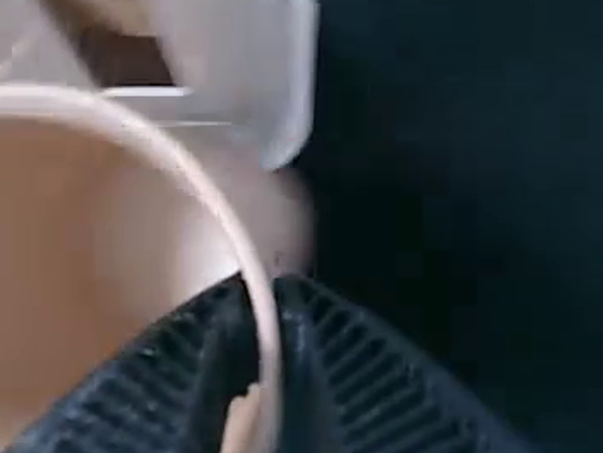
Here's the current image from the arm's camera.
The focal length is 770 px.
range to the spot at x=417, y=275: 0.231 meters
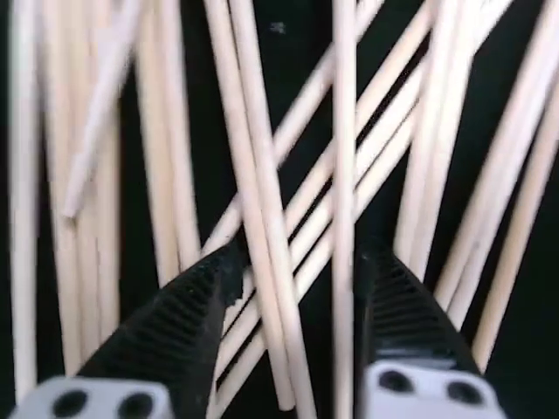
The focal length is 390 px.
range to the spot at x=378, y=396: 0.075 meters
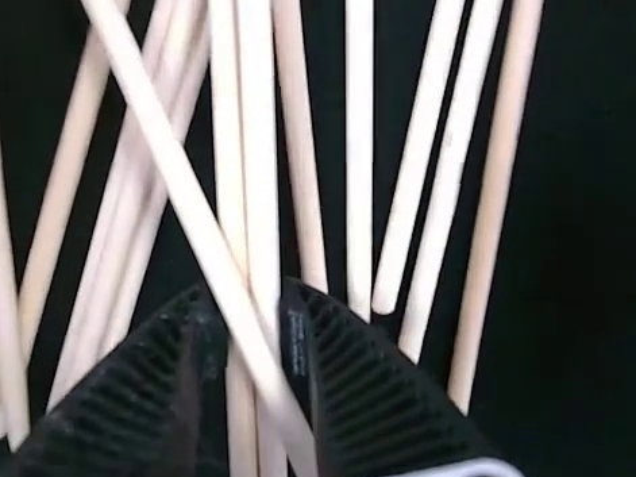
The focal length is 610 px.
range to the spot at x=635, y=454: 0.172 meters
